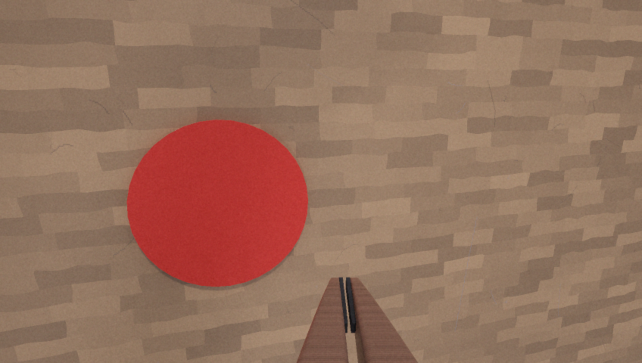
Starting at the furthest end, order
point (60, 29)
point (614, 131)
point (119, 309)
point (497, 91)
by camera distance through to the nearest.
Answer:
point (614, 131) > point (497, 91) > point (119, 309) > point (60, 29)

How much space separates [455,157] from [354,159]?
2.82 inches

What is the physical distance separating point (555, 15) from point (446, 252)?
0.173 meters

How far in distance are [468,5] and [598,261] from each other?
0.795 ft

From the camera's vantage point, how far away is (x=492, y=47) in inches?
8.58

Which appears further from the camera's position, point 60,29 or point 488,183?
point 488,183

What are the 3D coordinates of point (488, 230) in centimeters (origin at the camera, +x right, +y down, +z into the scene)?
(12.3, 3.6, 25.1)

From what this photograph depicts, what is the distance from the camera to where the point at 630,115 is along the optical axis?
263 mm

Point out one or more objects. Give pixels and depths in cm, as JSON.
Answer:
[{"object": "coaster", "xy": [217, 203], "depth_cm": 19.0}]

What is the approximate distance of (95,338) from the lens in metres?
0.193

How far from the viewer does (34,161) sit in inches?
6.52

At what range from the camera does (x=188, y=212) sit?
0.187m

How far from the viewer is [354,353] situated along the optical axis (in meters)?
0.244

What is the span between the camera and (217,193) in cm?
18.9

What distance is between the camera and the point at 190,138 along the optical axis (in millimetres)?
178

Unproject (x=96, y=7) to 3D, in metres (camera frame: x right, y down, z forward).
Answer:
(-0.103, -0.080, 0.158)

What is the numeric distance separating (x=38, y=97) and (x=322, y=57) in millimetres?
139

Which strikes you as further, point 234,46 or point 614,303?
point 614,303
